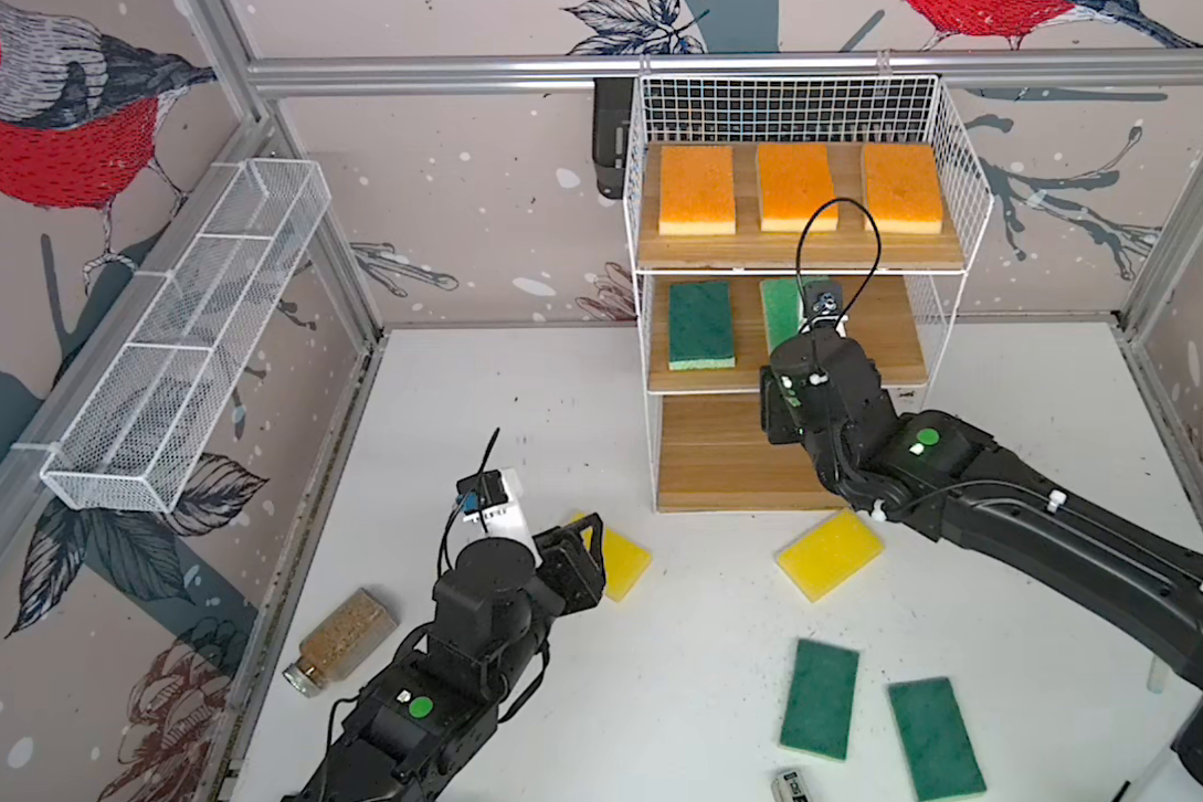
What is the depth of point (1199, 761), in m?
0.476
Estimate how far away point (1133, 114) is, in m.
1.020
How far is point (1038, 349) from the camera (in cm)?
119.6
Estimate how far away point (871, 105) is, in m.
0.804
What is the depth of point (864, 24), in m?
0.947
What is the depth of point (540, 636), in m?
0.649
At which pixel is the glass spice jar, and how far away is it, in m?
(355, 630), 0.878 m
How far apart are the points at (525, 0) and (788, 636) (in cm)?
78.3
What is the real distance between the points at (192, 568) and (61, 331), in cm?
29.7
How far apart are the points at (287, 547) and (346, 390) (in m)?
0.270
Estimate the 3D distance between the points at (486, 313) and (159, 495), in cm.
65.2
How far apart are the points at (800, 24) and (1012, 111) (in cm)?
29.7
